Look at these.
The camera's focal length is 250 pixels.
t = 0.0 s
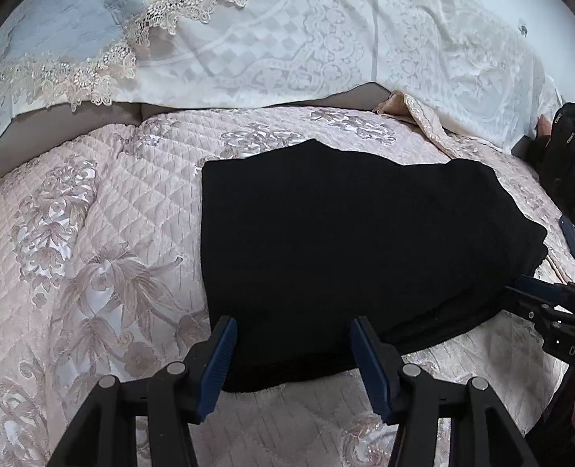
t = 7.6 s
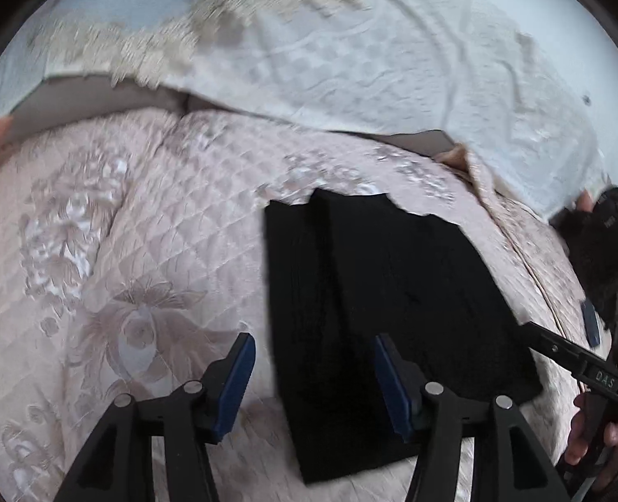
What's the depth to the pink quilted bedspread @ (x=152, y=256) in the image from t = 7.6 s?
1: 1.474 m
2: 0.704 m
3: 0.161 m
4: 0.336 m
3
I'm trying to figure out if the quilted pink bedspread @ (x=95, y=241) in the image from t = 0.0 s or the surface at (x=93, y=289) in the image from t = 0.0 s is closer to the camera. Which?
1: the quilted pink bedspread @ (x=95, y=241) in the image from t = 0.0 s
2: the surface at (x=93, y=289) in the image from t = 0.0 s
2
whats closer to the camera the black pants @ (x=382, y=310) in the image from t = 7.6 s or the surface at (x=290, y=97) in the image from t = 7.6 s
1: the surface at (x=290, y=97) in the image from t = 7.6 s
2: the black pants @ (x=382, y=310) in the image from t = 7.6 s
2
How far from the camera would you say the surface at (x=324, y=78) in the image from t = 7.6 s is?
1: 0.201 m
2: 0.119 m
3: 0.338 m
3
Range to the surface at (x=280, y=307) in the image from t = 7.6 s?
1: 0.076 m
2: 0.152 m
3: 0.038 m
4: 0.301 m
2
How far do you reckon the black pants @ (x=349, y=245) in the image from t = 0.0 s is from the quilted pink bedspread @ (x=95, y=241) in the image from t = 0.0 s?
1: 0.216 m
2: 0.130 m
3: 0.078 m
1
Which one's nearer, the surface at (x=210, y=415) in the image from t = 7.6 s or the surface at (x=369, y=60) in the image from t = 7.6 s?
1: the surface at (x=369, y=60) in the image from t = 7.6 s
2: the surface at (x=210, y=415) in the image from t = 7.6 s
2
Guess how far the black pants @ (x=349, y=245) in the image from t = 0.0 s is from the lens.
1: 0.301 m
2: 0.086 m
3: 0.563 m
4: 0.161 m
4
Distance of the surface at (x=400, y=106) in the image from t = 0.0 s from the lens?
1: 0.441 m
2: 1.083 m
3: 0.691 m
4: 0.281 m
1
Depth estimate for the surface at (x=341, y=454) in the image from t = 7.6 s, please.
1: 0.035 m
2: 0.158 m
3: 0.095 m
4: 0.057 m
3
